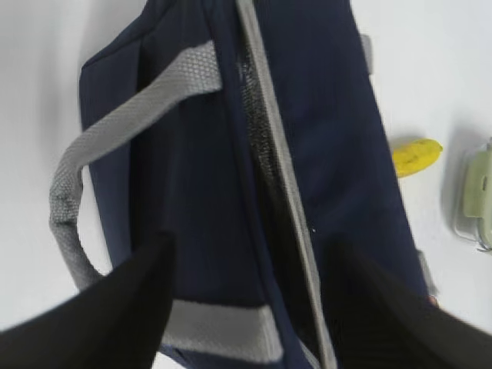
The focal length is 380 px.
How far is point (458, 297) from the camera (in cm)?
48.6
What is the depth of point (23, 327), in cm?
6.5
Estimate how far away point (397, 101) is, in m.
0.483
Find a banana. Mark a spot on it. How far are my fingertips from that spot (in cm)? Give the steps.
Where the fingertips would meet: at (253, 271), depth ≈ 12.0 cm
Banana: at (419, 154), depth ≈ 45.8 cm
Forward = object depth - fingertip depth = 45.8 - 12.0 = 33.8 cm
Right of the fingertips ≈ 20.6 cm
Down from the fingertips ≈ -5.3 cm
Straight-line distance = √(forward² + right² + down²) = √(33.8² + 20.6² + (-5.3)²) = 39.9 cm
